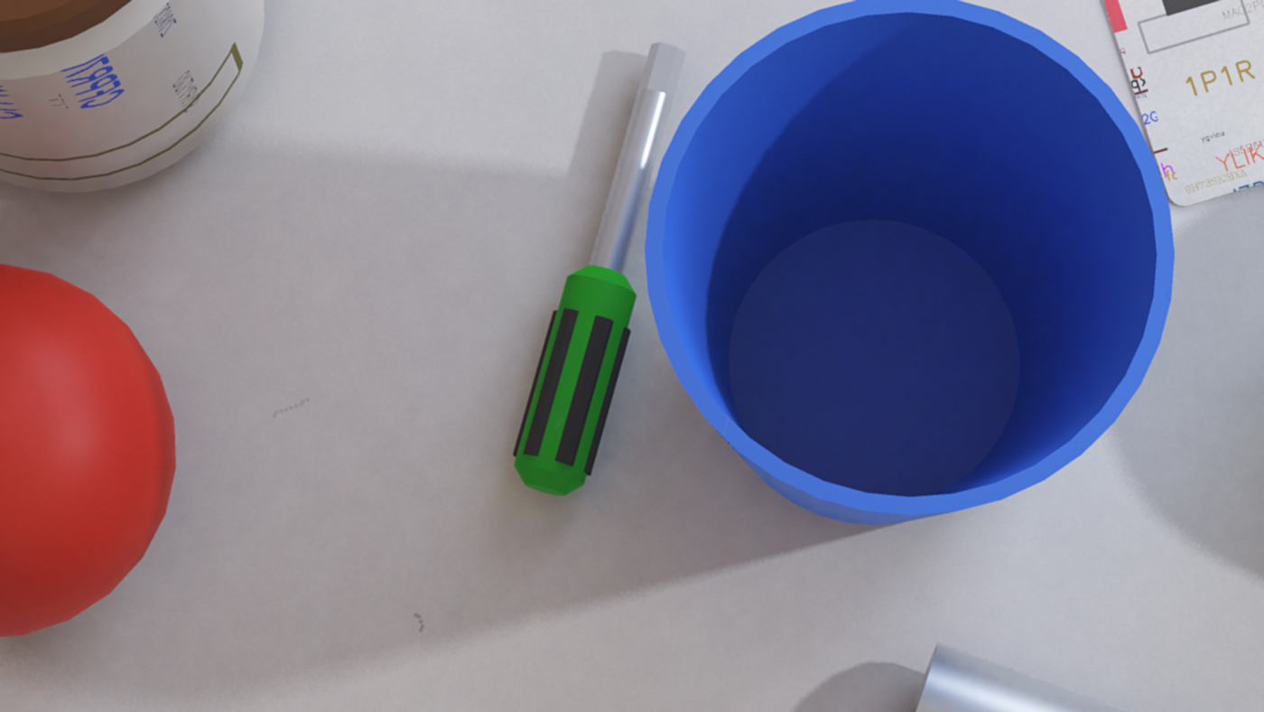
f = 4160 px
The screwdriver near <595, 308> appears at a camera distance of 79.8 centimeters.
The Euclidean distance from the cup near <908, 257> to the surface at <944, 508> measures 12.5 centimeters.
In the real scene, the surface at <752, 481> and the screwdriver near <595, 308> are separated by 4.6 centimeters, point to point.
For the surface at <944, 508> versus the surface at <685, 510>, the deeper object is the surface at <685, 510>.
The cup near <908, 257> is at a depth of 81.0 centimeters.
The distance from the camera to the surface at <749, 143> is 74.0 centimeters.
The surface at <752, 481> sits 80.7 centimeters from the camera.
